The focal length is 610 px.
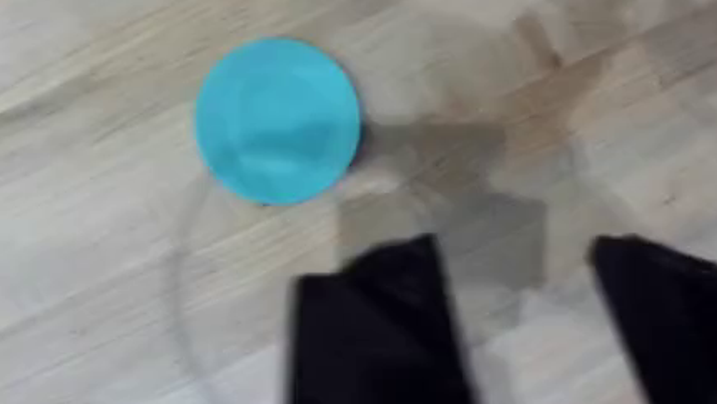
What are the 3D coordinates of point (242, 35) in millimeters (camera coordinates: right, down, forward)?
(-82, -117, 430)

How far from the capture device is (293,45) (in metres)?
0.422

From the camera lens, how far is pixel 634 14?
0.431 metres

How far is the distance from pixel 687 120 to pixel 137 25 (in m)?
0.398

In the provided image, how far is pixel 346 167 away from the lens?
1.388 ft

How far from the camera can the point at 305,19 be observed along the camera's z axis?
1.410 feet

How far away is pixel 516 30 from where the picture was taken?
16.95 inches

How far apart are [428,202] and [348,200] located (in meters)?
0.057

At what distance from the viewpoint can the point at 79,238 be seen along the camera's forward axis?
0.431 metres

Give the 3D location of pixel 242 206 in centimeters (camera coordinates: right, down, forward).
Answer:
(-8.2, 0.4, 43.1)

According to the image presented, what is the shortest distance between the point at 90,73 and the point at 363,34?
0.193m

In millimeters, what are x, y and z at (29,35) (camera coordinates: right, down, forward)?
(-228, -115, 429)

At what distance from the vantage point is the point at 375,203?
0.432 m

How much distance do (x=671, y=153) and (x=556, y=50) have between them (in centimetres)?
11.2

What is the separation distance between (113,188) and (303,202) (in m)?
0.133

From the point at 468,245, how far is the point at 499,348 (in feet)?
0.256

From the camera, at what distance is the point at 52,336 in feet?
1.416

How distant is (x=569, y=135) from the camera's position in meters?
0.432
